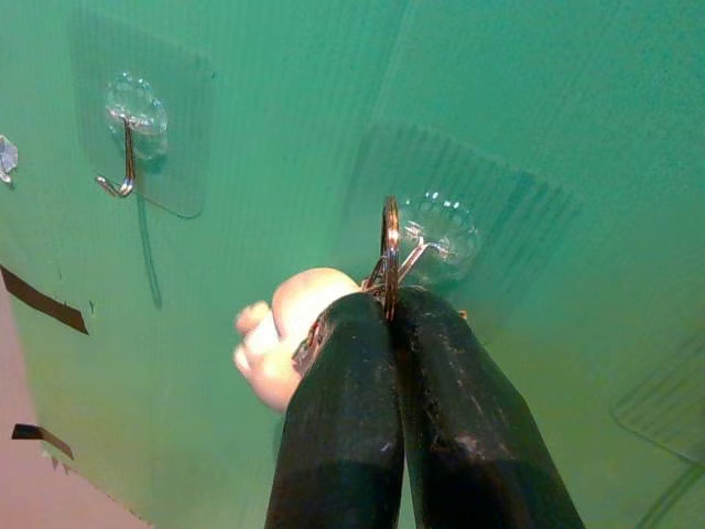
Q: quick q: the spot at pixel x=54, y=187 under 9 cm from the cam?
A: no
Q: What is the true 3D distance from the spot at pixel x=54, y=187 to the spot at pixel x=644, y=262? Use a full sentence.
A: A string stretched from the spot at pixel x=54, y=187 to the spot at pixel x=644, y=262 would measure 20.9 cm.
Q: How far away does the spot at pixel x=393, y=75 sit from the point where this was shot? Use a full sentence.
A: The spot at pixel x=393, y=75 has a depth from the camera of 10.7 cm.
